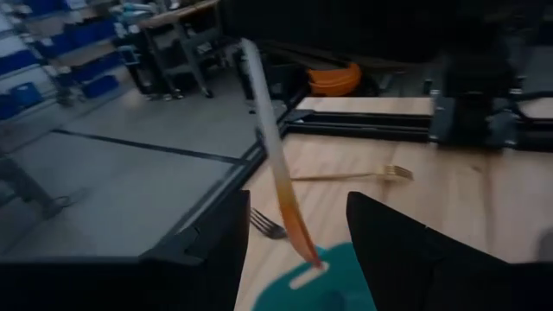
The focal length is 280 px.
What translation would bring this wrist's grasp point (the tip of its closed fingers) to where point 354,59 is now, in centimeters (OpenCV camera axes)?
(2.1, -6.0, 0.5)

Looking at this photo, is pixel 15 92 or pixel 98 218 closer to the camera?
pixel 98 218

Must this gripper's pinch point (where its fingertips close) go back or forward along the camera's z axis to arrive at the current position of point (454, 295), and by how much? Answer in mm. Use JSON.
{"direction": "back", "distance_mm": 56}

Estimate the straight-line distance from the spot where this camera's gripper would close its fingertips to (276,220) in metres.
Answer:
0.36

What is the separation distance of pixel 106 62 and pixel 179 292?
5.62 m

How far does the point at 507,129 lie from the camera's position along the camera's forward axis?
0.45 m

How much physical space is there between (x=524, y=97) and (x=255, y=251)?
58.9 cm

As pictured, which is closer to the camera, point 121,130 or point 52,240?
point 52,240

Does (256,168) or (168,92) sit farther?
(168,92)

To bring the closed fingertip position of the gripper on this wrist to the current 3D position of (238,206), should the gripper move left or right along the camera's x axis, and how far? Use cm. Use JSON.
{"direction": "left", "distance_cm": 2.3}

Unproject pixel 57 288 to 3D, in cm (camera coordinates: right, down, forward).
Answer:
(-2.7, 1.6, 3.4)

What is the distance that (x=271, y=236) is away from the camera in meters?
0.43

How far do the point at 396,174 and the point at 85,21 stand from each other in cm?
523.1

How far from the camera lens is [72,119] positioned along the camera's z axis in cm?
421.2

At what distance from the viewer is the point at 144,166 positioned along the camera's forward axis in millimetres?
2558

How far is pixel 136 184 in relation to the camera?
233.1 cm

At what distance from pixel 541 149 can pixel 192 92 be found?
408.7 cm

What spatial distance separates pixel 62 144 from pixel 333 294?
4.26m

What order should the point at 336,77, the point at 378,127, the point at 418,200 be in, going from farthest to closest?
the point at 336,77 → the point at 378,127 → the point at 418,200

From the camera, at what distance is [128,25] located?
360.6 cm

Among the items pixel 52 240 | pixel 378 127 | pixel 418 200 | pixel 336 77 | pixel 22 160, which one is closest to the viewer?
pixel 418 200

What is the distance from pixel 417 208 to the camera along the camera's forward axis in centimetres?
40.8

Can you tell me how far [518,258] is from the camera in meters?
0.32

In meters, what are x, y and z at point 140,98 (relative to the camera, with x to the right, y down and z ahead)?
(-2.215, -0.966, 4.474)

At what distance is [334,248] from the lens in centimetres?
30.4

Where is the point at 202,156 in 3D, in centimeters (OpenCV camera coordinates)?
(-66.4, -1.2, 245.8)

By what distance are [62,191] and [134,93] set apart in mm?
2703
